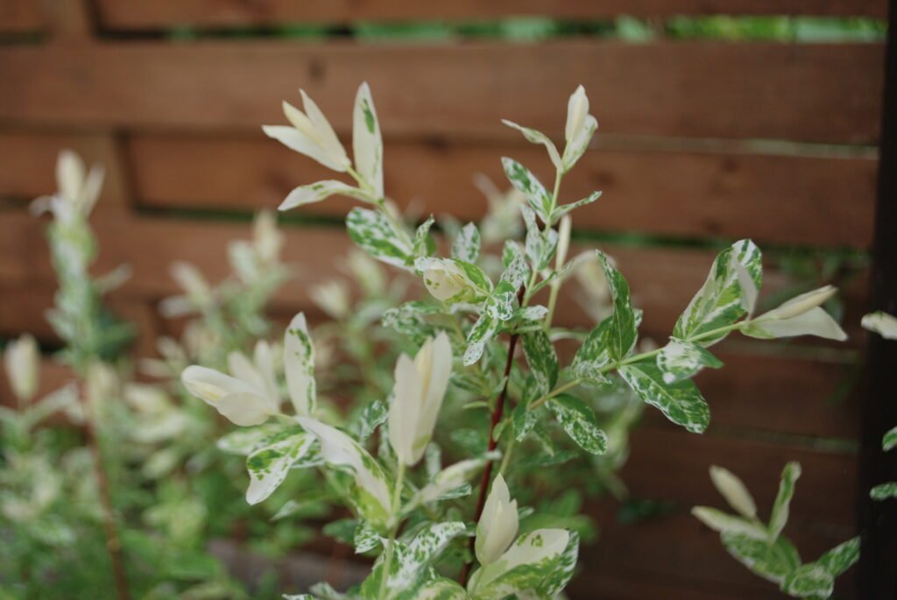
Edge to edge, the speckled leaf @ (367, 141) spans 1.0 centimetres.
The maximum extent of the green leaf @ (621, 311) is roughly 3.2 centimetres.
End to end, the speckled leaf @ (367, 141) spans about 3.8 centimetres.
